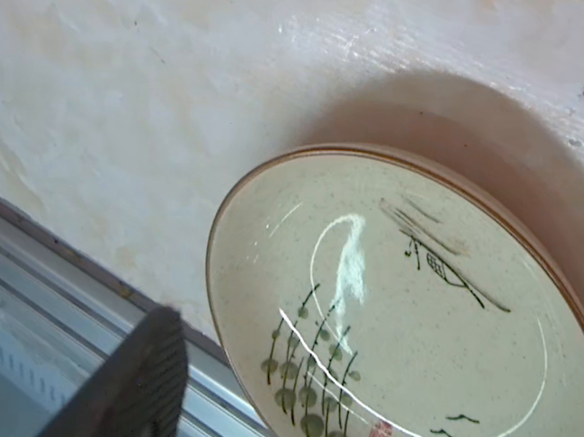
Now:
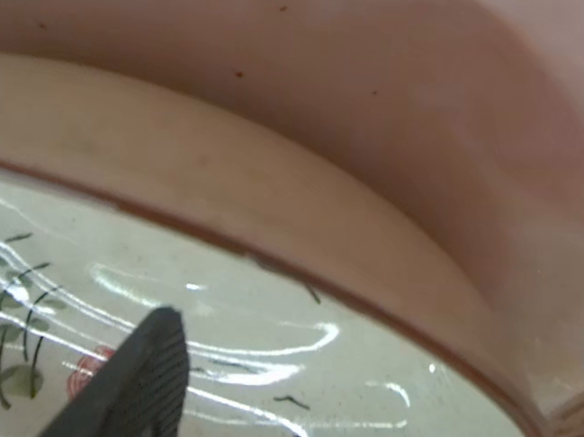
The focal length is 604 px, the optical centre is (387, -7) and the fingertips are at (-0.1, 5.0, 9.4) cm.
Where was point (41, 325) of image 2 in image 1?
[347, 401]
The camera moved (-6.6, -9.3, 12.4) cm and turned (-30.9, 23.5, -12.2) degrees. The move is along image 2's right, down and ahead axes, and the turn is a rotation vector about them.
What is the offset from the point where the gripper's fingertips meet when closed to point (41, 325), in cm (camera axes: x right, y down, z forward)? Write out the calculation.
Same point in image 1: (347, 401)
Lens distortion: small
With the camera's turn undone = (347, 401) rotated by (30.9, -23.5, 12.2) degrees = (53, 7)
Shift in y = 7 - 325 = -318 px
Pixels from centre = 7 - (-7) = 14 px
Depth = (focal length * move down - pixels from centre * move ahead) / shift = (604 * (-9.3) - 14 * 12.4) / (-318) = (-5617.2 - 173.6) / (-318) = -5790.8 / (-318) = 18.2 cm
Right of the camera ~ -10.5 cm
Down from the camera ~ 9.4 cm
Offset = (right, down, depth) - fingertips = (-10.5, 9.4, 18.2) - (-0.1, 5.0, 9.4) = (-10.4, 4.4, 8.8) cm
Between the fingers? no
